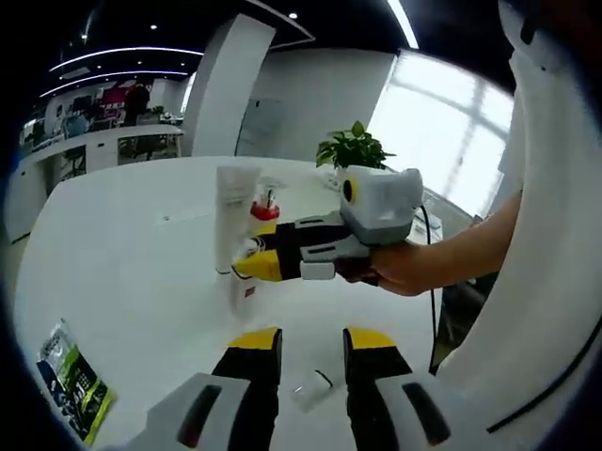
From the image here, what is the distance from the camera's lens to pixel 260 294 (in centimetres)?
30.2

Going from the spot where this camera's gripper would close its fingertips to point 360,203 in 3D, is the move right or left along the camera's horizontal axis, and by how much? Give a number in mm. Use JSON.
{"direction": "right", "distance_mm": 48}

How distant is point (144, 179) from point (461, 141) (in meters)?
2.68

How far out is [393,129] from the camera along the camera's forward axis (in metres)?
1.99

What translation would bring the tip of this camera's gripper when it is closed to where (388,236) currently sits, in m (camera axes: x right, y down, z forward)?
(0.077, -0.052, 0.057)

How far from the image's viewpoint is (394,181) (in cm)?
15.8

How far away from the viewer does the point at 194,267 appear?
0.30 m

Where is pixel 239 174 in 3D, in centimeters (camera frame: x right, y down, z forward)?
(-8.2, -7.4, 21.2)

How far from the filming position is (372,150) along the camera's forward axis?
2.789ft

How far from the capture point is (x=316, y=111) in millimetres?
2418

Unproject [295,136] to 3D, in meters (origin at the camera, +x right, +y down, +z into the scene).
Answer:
(-0.216, -1.523, 2.705)

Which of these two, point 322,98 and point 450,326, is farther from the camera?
point 322,98

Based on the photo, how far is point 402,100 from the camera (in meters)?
1.80

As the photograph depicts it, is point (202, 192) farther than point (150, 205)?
Yes

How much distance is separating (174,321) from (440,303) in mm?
575

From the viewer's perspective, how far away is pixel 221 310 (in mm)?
251

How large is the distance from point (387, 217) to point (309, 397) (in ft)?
0.72

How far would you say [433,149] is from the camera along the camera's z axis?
1.80 m

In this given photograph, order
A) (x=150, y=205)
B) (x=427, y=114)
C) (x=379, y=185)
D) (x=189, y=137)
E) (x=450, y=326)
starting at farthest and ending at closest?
(x=189, y=137) > (x=427, y=114) > (x=450, y=326) > (x=150, y=205) > (x=379, y=185)

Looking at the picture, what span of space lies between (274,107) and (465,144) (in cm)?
284.7

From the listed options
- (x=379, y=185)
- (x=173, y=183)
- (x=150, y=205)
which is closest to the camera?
(x=379, y=185)

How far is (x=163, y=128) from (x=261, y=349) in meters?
2.85

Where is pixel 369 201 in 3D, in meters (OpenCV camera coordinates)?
(0.051, -0.032, 0.167)

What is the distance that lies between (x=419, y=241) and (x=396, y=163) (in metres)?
1.68

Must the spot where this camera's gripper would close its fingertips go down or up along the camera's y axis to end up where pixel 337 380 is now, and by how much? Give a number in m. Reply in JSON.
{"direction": "down", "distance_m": 0.135}

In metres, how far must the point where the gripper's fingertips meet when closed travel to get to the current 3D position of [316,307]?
0.20

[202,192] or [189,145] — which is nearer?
[202,192]
